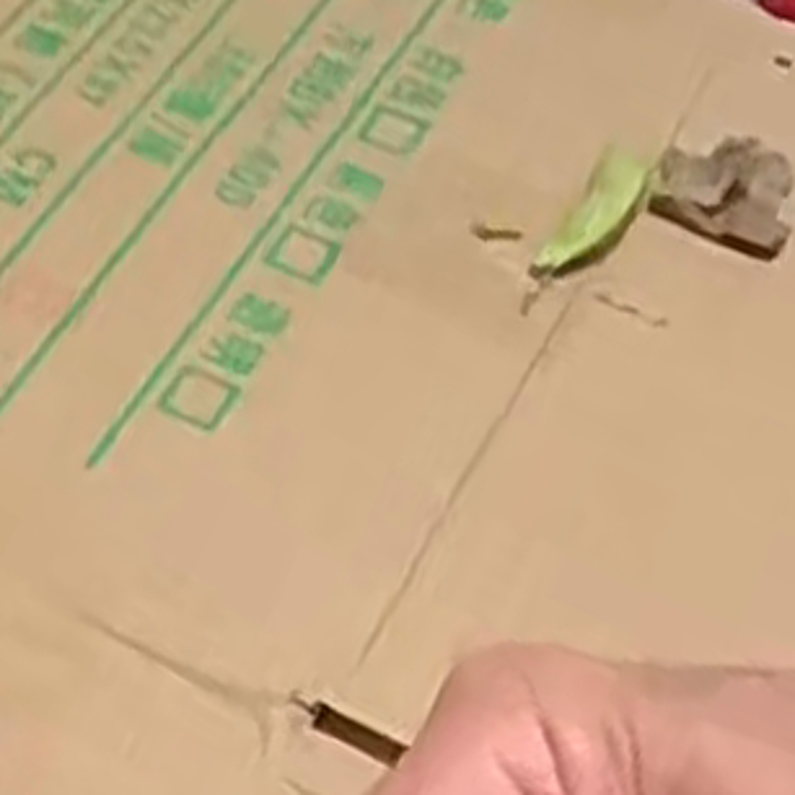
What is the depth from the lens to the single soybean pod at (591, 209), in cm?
41.7
